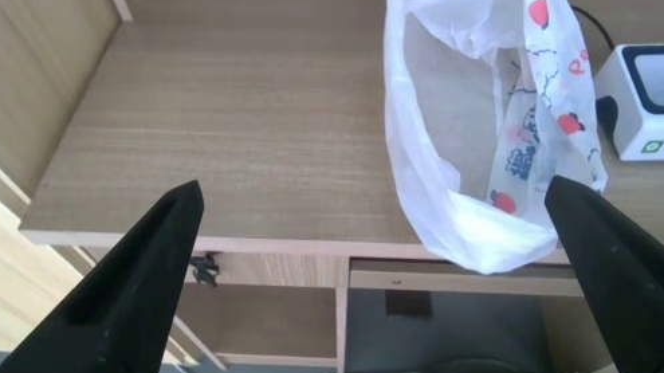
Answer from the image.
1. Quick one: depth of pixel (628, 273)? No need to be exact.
It's 9 centimetres away.
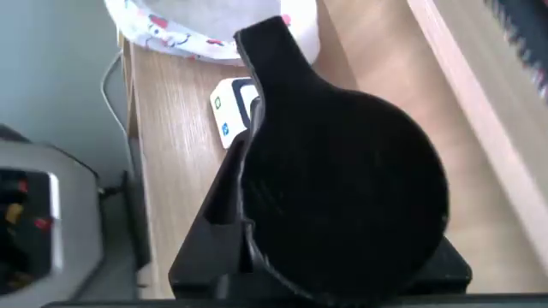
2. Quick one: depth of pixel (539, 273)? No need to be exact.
It's 39 centimetres away.
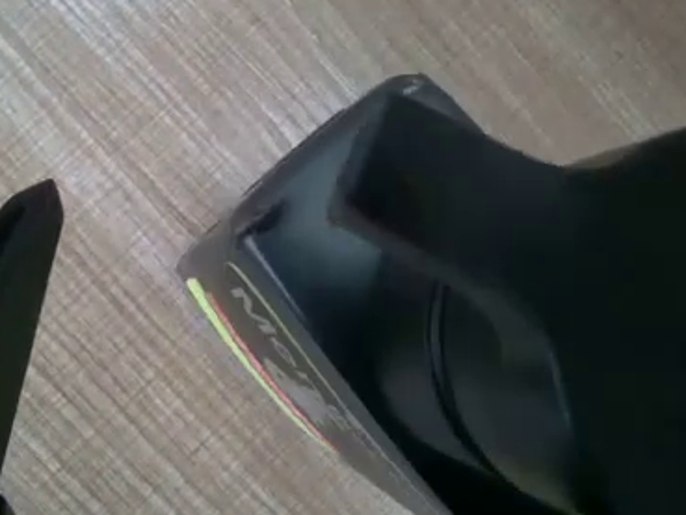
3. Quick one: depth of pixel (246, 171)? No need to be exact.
It's 17 centimetres away.
